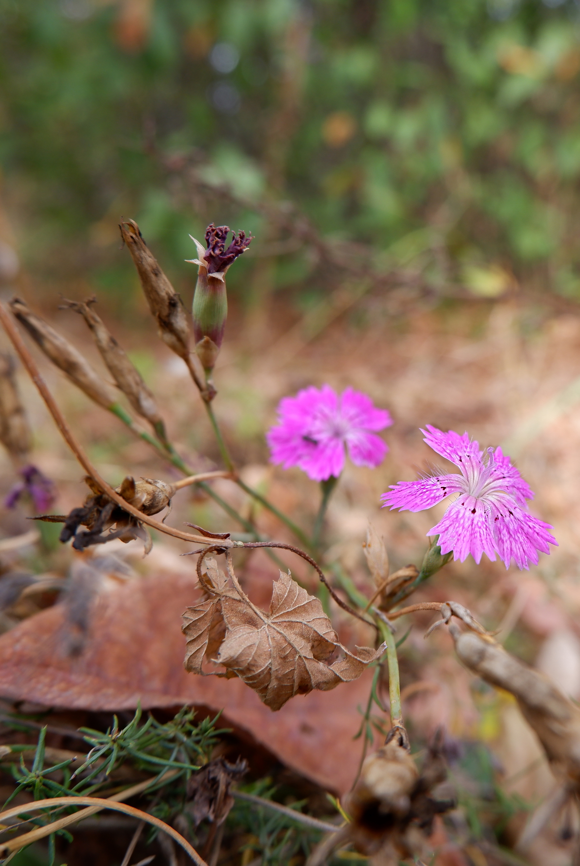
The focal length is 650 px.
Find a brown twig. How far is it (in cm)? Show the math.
Position in the image: (284, 546)
Opposite edges: (206, 543), (377, 630)
Size in the image = sqrt((377 - 206)**2 + (630 - 543)**2) = 192 px
Physical size ~ 2.8 cm
Depth = focal length * physical size / size in the image = 650 * 2.8 / 192 = 9.5 cm
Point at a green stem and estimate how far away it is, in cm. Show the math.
Position in the image: (182, 467)
Opposite edges: (112, 404), (260, 536)
Size in the image = sqrt((260 - 112)**2 + (536 - 404)**2) = 198 px
Physical size ~ 3.6 cm
Depth = focal length * physical size / size in the image = 650 * 3.6 / 198 = 11.8 cm
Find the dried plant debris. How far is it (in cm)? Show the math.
Position in the image: (268, 638)
Opposite edges: (186, 611), (361, 673)
Size in the image = sqrt((361 - 186)**2 + (673 - 611)**2) = 186 px
Physical size ~ 2.7 cm
Depth = focal length * physical size / size in the image = 650 * 2.7 / 186 = 9.4 cm
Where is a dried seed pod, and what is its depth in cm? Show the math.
Position in the image: (157, 292)
Opposite edges: (126, 222), (187, 358)
Size in the image = sqrt((187 - 126)**2 + (358 - 222)**2) = 149 px
Physical size ~ 2.5 cm
Depth = focal length * physical size / size in the image = 650 * 2.5 / 149 = 10.9 cm
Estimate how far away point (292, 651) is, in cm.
9.3
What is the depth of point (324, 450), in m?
0.126
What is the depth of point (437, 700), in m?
0.163
